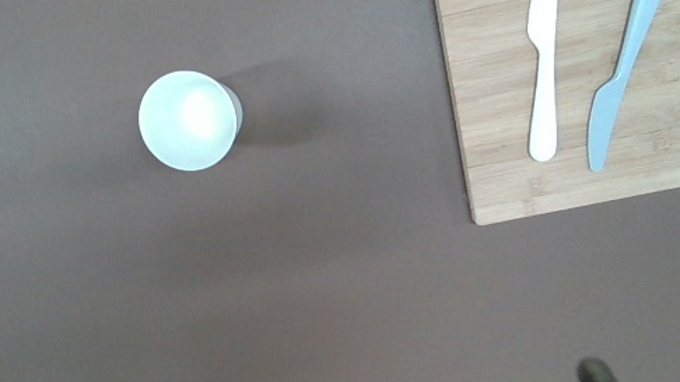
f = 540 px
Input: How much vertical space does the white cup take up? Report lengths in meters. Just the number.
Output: 0.077
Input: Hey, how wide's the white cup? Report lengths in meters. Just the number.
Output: 0.076
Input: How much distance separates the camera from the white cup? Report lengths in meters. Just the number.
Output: 0.467
